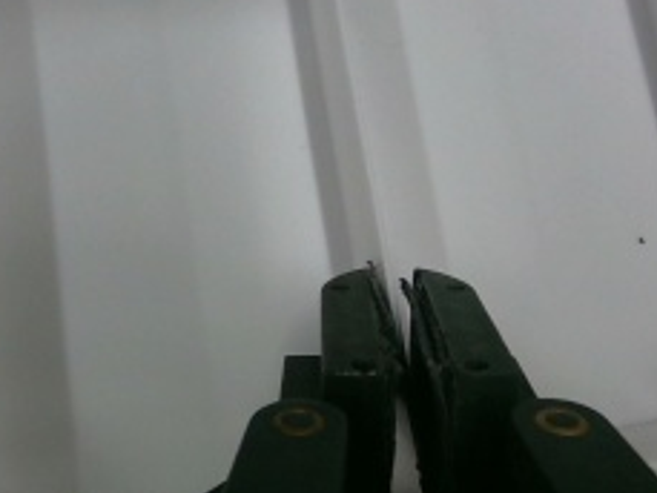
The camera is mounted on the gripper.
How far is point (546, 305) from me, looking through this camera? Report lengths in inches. 7.7in.
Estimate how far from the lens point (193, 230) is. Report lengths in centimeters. 19.0cm.
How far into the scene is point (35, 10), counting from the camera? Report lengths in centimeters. 20.1cm.
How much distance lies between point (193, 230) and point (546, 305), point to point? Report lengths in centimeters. 11.2cm.
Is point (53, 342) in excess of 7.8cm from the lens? Yes.
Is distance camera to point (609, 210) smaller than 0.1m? No.
